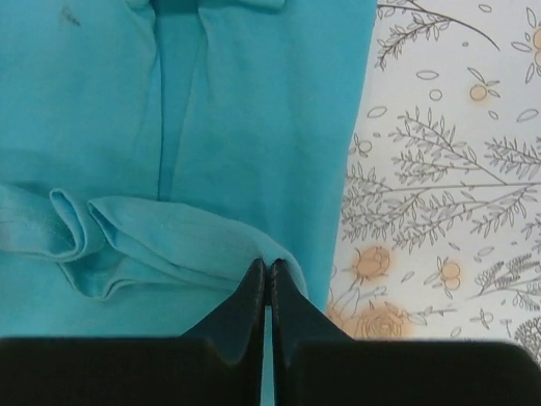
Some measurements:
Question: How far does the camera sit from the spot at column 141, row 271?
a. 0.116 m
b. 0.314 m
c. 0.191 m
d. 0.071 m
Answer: c.

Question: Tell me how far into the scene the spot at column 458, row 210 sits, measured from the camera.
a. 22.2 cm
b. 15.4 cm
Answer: a.

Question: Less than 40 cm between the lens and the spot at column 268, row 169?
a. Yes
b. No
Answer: a.

